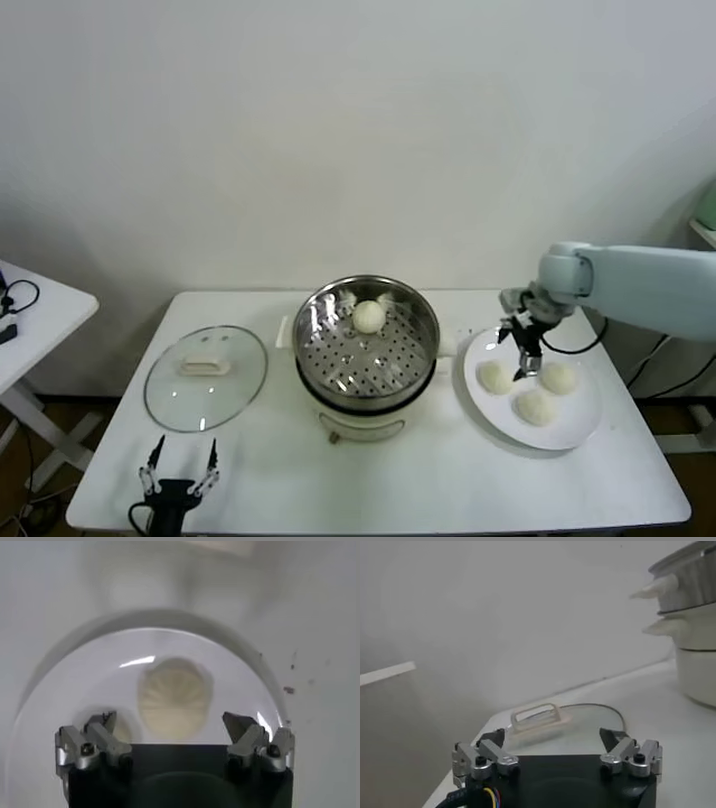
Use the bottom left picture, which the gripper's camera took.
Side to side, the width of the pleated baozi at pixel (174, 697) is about 88mm.
